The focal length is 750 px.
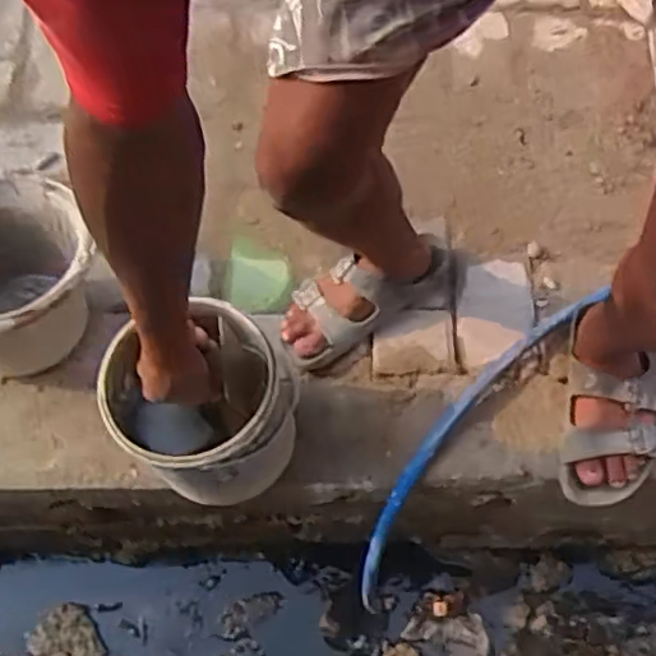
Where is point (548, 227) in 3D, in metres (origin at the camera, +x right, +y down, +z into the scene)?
(0.309, -0.138, 1.062)

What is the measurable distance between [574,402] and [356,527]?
351 millimetres

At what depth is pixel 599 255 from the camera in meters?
1.040

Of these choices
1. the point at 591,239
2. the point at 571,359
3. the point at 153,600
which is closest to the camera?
the point at 571,359

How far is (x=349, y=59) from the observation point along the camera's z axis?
0.549 m

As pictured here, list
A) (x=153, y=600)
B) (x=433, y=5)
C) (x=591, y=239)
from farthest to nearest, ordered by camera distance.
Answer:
(x=153, y=600)
(x=591, y=239)
(x=433, y=5)

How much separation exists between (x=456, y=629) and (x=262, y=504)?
40.9cm

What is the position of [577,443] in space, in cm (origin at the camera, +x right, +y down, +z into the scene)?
(28.7, 13.3, 83.9)

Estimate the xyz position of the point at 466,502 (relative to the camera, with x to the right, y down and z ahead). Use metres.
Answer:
(0.178, 0.224, 0.938)

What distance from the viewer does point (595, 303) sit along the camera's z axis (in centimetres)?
91.3

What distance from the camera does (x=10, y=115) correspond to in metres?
1.125

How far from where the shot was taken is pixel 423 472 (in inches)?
34.46

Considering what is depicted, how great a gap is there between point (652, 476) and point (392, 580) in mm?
459

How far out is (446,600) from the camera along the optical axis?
1128 mm

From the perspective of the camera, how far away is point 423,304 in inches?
39.37

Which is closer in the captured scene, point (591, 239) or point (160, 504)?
point (160, 504)

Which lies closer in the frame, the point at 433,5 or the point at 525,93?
the point at 433,5

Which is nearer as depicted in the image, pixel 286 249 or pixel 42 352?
pixel 42 352

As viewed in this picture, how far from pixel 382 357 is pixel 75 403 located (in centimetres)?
38.4

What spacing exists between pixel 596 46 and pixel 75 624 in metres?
1.176

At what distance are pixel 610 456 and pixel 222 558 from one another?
653mm

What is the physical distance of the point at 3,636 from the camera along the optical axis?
1148mm

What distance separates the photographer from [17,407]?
94.2 cm
